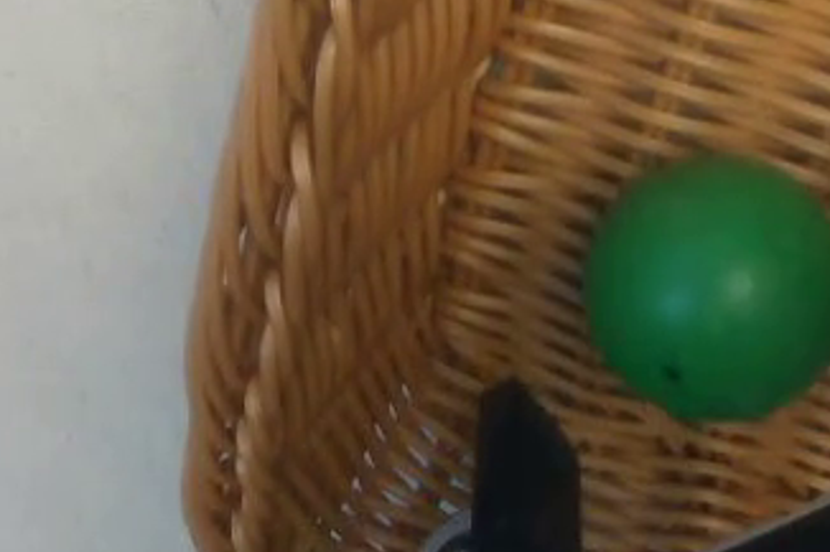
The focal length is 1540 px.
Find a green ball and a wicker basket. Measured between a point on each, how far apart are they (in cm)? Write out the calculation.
Green ball: pixel (721, 286), depth: about 24.8 cm
Wicker basket: pixel (344, 242), depth: about 24.3 cm
Gap in the image plane: about 6.0 cm
Depth gap = 24.8 - 24.3 = 0.5 cm
Total distance = sqrt(gap in the image plane^2 + depth gap^2) = sqrt(6.0^2 + 0.5^2) = 6.0 cm
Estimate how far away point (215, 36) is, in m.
0.27
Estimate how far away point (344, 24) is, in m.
0.20
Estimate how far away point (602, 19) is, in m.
0.25
